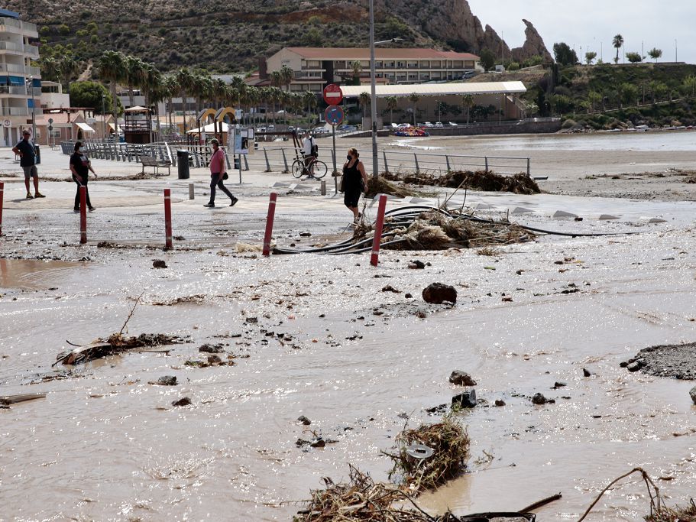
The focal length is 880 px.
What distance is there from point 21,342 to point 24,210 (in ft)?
44.4

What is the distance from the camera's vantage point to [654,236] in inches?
590

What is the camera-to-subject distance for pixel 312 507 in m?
4.19

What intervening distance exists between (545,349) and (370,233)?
6778mm

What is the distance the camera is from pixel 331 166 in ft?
132

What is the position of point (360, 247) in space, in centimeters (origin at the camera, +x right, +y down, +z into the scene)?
(20, -22, 1382)

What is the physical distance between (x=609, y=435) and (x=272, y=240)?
10357 mm

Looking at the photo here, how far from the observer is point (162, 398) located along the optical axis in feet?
20.9

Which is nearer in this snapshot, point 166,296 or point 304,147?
point 166,296

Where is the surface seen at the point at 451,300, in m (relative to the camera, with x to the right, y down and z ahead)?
(1.13, 0.43, 9.62)

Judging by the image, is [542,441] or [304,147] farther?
[304,147]

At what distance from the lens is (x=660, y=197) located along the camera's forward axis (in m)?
23.6

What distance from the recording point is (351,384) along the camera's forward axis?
264 inches

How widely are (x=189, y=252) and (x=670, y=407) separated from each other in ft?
30.5

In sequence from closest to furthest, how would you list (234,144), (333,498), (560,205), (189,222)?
(333,498) < (189,222) < (560,205) < (234,144)

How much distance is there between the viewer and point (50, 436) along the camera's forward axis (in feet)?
18.5

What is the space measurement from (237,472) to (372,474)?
2.56 feet

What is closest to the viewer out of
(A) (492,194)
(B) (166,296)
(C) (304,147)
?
(B) (166,296)

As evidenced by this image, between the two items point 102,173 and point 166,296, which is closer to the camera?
point 166,296

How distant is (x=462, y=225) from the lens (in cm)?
1472

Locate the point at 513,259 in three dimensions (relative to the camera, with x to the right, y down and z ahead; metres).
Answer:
(2.42, -0.02, 12.89)

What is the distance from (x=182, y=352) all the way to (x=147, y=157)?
39.1 m

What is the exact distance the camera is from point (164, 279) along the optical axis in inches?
448
